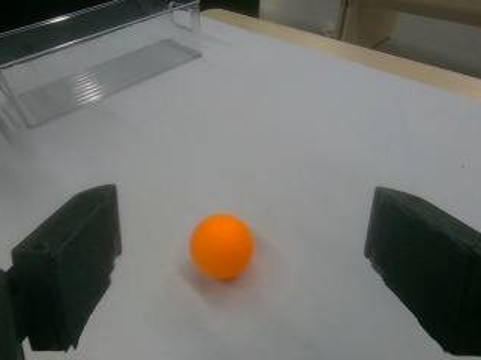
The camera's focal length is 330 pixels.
<question>how wide is the ball, more than 0.8 inches? (Y/N)</question>
<answer>Y</answer>
<question>Camera-to-ball range? A rough figure will do.</question>
<answer>8 inches</answer>
